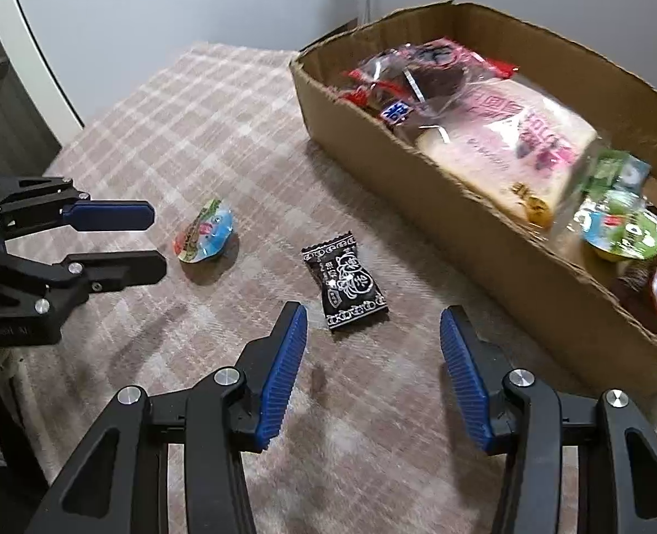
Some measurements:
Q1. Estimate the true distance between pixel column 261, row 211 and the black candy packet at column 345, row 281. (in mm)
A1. About 78 mm

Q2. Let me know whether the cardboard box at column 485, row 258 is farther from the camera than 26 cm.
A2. Nope

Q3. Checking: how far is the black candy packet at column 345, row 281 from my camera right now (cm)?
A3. About 15.9 cm

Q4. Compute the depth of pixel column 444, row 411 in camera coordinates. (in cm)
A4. About 13.0 cm

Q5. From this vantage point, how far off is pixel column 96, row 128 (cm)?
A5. About 33.0 cm

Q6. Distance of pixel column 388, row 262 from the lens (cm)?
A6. About 17.1 cm

